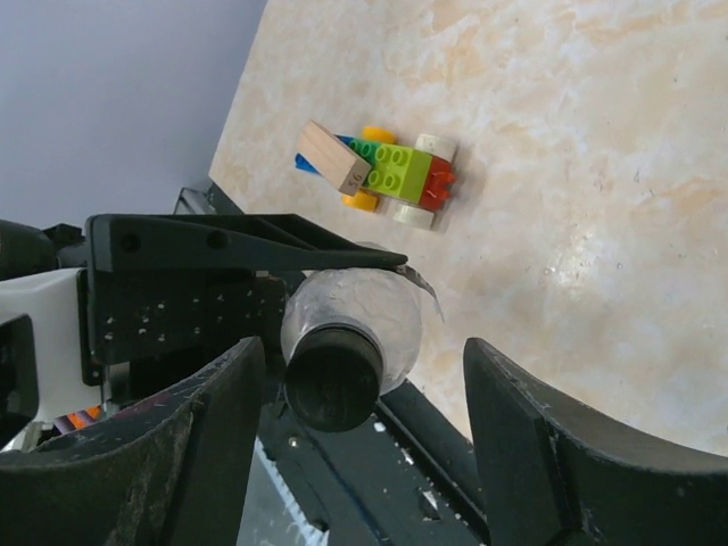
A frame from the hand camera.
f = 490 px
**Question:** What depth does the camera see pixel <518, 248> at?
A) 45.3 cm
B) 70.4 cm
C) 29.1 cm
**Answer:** C)

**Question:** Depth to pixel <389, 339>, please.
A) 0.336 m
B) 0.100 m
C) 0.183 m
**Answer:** C)

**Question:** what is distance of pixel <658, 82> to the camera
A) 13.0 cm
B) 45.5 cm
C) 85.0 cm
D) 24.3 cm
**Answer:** D)

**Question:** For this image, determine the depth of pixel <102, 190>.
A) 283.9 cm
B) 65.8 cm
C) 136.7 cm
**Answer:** B)

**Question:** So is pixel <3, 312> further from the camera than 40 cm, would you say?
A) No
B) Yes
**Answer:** A)

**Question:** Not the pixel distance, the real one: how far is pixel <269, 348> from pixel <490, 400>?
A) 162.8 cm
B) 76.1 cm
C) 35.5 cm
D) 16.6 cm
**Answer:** D)

